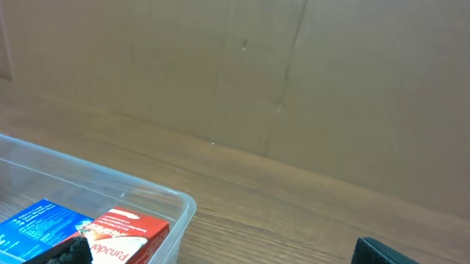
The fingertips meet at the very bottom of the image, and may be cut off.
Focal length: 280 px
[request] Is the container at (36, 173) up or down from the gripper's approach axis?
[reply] You'd move down.
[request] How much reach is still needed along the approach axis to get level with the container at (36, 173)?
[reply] Still 0.219 m.
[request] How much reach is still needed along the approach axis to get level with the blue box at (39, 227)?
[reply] Still 0.159 m.
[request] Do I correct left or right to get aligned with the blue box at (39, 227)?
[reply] Left for the blue box at (39, 227).
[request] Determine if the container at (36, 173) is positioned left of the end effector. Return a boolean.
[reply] True
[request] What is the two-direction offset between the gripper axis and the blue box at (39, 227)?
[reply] Shift 0.192 m to the left and 0.125 m down.
